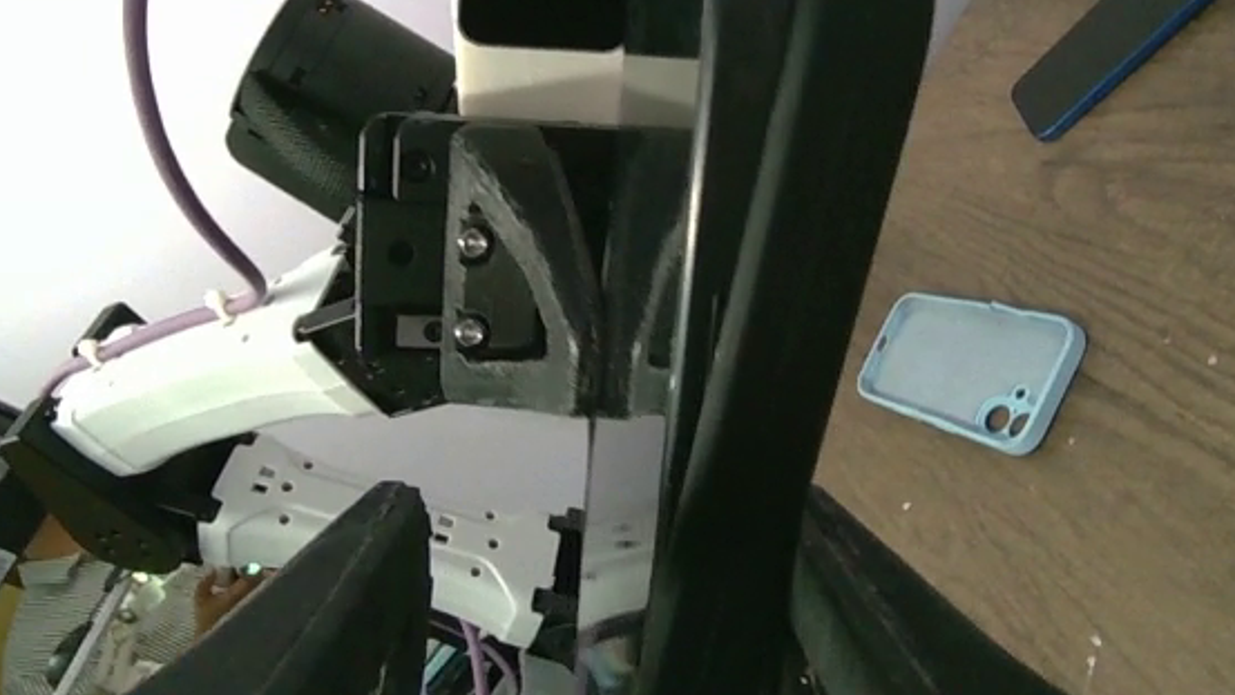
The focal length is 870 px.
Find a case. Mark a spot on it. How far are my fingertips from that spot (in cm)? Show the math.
Where the fingertips would meet: at (597, 533), depth ≈ 9.5 cm
Case: at (977, 369), depth ≈ 49.2 cm
Ahead = object depth − fingertip depth = 49.2 − 9.5 = 39.7 cm
Right of the fingertips ≈ 22.2 cm
Down from the fingertips ≈ 5.1 cm
Straight-line distance = √(ahead² + right² + down²) = √(39.7² + 22.2² + 5.1²) = 45.8 cm
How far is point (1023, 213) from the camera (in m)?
0.527
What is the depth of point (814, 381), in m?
0.077
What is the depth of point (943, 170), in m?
0.627
